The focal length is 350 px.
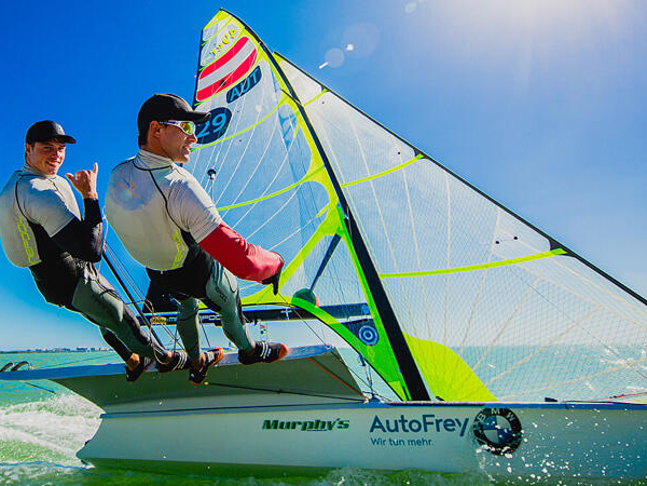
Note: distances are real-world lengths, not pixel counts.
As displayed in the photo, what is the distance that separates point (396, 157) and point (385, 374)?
268cm

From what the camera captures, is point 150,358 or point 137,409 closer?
point 150,358

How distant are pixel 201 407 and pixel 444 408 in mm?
2518

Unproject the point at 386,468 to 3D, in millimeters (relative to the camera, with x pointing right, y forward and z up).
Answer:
(564, 3096, -1991)

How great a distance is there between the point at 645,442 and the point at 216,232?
3.54m

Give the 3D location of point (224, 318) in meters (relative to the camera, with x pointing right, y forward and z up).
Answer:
(-0.55, 1.99, -0.42)

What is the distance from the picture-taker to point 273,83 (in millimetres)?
5931

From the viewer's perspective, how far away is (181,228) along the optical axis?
163 cm

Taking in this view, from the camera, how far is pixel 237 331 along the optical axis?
6.75 feet

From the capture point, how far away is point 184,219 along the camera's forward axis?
156 cm

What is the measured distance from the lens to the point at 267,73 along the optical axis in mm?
6122

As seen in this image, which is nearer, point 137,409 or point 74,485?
point 74,485

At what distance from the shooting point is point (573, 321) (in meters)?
3.13

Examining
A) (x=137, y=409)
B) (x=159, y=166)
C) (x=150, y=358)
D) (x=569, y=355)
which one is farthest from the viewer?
(x=137, y=409)

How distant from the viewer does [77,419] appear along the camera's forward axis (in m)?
7.15

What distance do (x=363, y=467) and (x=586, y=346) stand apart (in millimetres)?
2290

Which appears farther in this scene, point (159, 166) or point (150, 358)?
point (150, 358)

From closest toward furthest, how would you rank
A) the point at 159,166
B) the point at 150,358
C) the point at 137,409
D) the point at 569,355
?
the point at 159,166, the point at 150,358, the point at 569,355, the point at 137,409

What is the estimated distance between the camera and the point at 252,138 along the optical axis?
237 inches

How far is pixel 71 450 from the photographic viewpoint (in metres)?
4.85

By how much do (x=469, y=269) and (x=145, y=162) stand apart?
10.6 ft

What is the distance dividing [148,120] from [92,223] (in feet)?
1.88

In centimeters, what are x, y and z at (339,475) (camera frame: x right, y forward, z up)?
(14, 314, -208)
